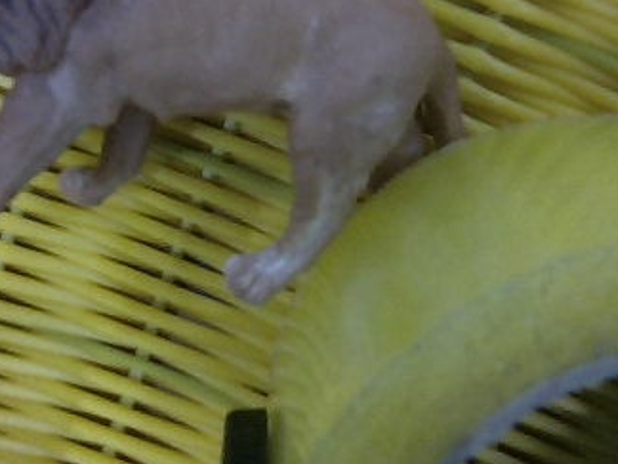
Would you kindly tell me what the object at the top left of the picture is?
It is a toy lion with part of its dark mane in view.
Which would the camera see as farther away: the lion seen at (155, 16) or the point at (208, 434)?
point at (208, 434)
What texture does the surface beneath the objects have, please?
Woven, like wicker
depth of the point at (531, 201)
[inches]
4.6
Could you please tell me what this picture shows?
A tan toy lion, partly out of frame, and a yellow ring that looks like a roll of tape are on a yellow woven surface.
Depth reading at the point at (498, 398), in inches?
4.2
